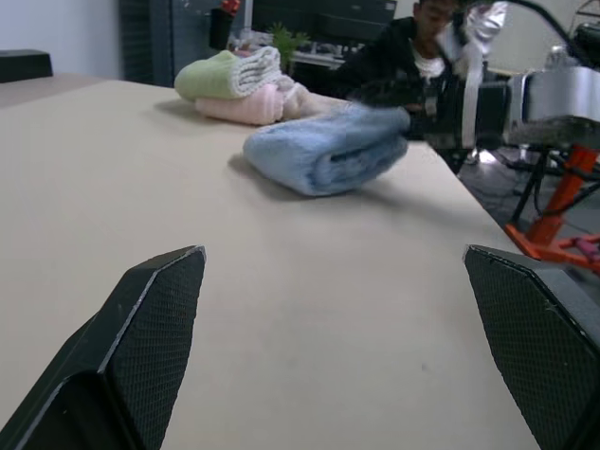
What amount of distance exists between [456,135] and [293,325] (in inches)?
9.09

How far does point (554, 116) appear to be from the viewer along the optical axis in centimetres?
28.5

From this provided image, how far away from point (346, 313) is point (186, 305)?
0.139 meters

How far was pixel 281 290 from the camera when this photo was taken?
21.9 cm

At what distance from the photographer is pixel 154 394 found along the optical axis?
69 millimetres

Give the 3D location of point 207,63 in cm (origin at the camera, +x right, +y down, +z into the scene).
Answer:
(-14.0, -24.6, 56.3)

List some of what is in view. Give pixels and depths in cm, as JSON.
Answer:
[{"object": "person", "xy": [414, 45], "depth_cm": 116.2}]

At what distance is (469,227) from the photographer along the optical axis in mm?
348

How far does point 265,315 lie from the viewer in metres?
0.198

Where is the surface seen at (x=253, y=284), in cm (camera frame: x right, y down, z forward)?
(-2.7, 3.5, 22.0)

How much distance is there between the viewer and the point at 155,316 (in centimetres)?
7.2

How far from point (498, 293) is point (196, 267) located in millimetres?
73

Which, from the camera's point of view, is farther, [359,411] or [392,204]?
[392,204]

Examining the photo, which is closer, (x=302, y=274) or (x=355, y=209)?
(x=302, y=274)

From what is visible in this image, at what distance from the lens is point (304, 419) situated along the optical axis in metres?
0.149

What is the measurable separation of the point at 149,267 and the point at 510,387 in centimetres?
8.2

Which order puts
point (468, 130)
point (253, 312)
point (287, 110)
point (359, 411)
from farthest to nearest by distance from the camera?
point (287, 110)
point (468, 130)
point (253, 312)
point (359, 411)

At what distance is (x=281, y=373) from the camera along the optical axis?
166mm
